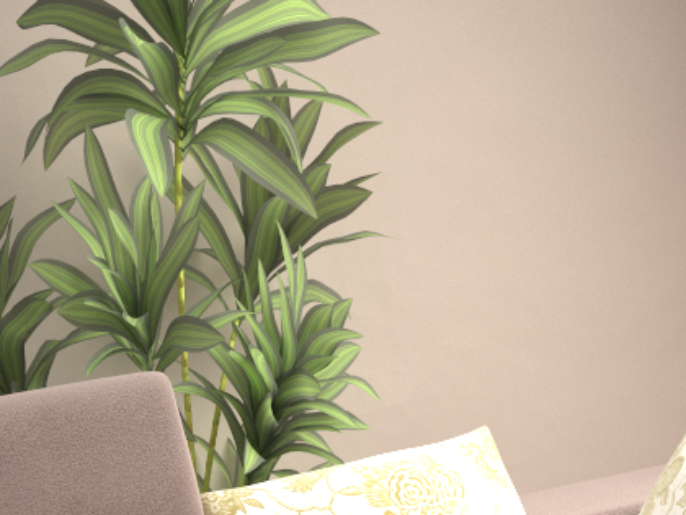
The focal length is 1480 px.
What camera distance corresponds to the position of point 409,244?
339cm

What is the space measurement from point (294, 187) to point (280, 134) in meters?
0.48

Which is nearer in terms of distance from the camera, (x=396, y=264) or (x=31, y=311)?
(x=31, y=311)

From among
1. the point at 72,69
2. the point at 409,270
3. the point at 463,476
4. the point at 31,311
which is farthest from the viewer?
the point at 409,270

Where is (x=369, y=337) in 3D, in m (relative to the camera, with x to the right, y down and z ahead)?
(0.06, 0.17, 3.36)

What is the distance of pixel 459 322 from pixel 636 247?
46 centimetres

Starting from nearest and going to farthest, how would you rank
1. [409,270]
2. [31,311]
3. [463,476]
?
1. [463,476]
2. [31,311]
3. [409,270]

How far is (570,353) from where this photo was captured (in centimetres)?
350

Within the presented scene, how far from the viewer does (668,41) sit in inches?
141

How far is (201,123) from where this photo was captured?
3.25 m

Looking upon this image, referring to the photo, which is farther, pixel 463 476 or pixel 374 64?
pixel 374 64

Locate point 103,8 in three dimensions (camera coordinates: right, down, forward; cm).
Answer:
(-36, -35, 252)

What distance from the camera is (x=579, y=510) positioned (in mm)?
2552

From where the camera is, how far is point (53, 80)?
10.4 feet

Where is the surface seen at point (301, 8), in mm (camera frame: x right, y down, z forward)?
(-67, -394, 2798)

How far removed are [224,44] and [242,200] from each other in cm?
36

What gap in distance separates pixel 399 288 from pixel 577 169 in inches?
19.1

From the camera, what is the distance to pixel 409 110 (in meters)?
3.39

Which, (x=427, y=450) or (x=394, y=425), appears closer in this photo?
(x=427, y=450)

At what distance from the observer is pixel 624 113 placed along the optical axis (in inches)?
139

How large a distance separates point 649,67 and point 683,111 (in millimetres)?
126

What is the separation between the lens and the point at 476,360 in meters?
3.43

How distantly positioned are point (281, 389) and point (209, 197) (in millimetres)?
639
